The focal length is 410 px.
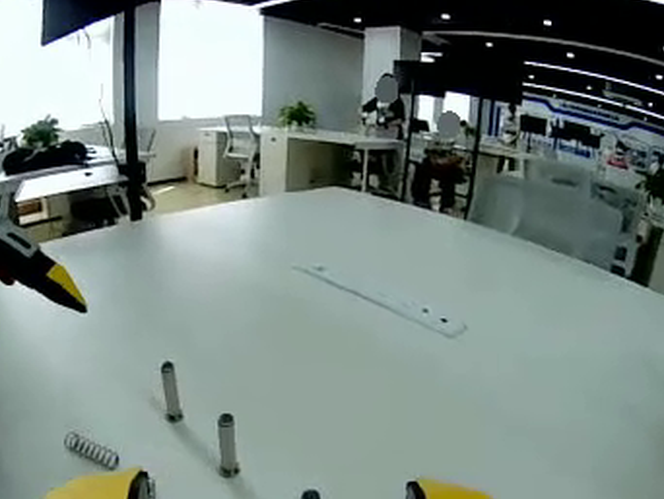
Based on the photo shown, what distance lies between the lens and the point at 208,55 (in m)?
4.964

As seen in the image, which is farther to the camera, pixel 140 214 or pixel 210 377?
pixel 140 214

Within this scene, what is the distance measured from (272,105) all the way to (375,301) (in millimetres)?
5776

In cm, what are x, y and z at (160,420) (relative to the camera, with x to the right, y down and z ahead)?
(-15.1, 15.3, 32.2)

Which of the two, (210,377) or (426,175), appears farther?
(426,175)

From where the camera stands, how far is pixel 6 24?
9.500 ft

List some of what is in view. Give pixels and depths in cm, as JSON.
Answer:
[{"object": "pins", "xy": [230, 445], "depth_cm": 27.0}]

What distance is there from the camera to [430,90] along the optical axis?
358.3cm

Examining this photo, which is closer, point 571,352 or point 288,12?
point 571,352

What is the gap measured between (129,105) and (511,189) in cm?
108.3

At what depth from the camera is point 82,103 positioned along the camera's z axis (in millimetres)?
3870

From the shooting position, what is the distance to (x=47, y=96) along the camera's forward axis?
3.533m

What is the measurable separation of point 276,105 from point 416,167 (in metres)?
2.418

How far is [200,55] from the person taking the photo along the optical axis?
4.884 metres

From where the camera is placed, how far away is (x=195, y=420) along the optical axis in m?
0.330

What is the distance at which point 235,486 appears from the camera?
0.268m

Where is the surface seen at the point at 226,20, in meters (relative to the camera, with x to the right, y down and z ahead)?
(-1.338, -3.238, 4.985)

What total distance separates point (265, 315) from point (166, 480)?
284 millimetres
